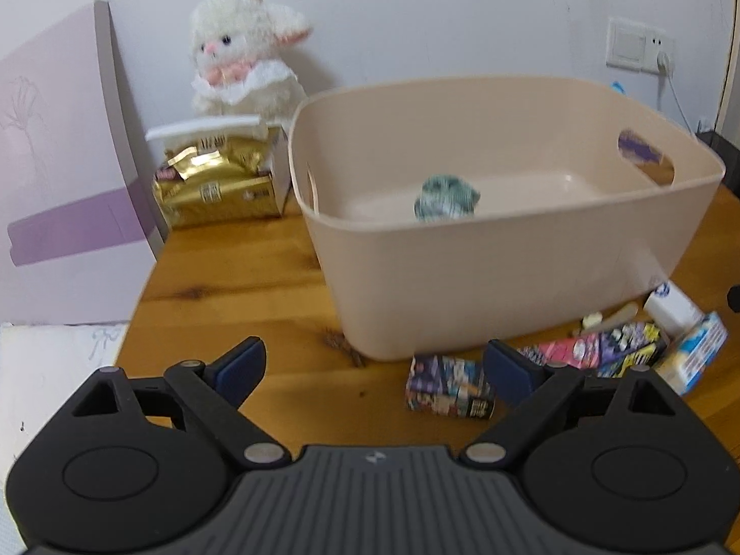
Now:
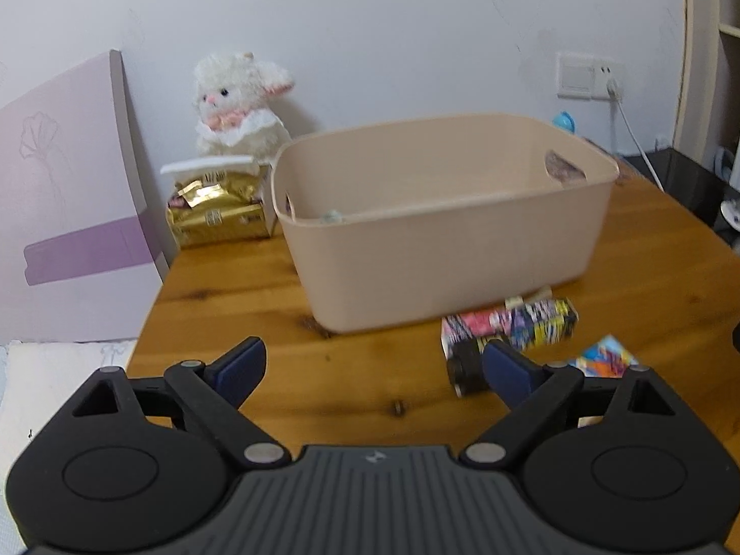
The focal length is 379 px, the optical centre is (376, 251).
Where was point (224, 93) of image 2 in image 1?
[226, 41]
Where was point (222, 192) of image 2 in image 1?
[221, 160]
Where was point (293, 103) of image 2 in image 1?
[310, 53]
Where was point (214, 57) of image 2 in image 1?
[215, 0]
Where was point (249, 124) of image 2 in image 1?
[256, 78]
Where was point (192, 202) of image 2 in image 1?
[184, 173]
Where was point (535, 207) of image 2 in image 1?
[649, 212]
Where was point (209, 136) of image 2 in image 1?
[207, 93]
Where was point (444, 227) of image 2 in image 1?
[545, 236]
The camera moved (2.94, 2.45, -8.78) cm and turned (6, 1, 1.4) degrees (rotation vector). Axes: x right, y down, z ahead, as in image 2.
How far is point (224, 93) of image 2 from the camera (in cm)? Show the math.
In image 1: (226, 41)
Lens distortion: too large to triangulate
Estimated depth ≈ 47.6 cm
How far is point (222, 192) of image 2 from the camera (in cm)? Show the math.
In image 1: (221, 160)
Lens distortion: too large to triangulate
Estimated depth ≈ 45.0 cm
